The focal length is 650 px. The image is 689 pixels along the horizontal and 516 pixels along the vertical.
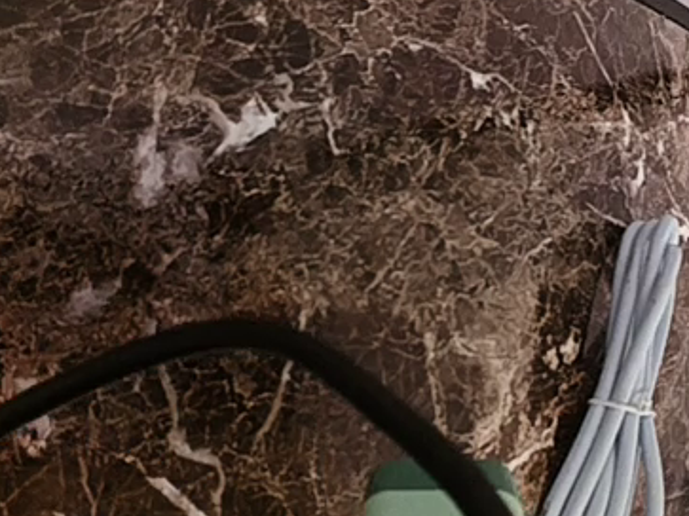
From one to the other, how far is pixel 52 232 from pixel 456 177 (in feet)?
0.416

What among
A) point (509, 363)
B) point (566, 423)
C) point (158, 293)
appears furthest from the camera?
point (566, 423)

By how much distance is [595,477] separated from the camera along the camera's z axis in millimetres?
221

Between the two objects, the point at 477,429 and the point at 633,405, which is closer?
the point at 477,429

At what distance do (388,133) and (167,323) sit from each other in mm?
85

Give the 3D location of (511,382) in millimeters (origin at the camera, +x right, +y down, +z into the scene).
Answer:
(57, 43, 218)

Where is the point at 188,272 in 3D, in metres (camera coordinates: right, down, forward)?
(-0.035, 0.003, 0.144)

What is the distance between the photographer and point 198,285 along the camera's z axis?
0.145 metres

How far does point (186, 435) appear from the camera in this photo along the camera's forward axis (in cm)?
14.1

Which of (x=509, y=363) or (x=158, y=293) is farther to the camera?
(x=509, y=363)

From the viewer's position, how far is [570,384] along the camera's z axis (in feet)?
0.798

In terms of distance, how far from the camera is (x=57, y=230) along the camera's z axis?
4.91 inches

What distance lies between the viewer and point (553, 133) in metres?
0.244

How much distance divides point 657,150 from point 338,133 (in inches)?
8.61

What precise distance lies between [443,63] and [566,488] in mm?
158

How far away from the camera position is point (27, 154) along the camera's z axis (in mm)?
121

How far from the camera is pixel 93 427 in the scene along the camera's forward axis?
127 millimetres

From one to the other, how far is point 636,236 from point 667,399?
0.105 meters

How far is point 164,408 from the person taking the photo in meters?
0.138

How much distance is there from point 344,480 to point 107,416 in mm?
69

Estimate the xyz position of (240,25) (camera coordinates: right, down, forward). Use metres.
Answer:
(-0.027, -0.057, 0.155)

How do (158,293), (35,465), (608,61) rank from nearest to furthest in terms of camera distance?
(35,465) < (158,293) < (608,61)

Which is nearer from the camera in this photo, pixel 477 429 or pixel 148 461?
pixel 148 461
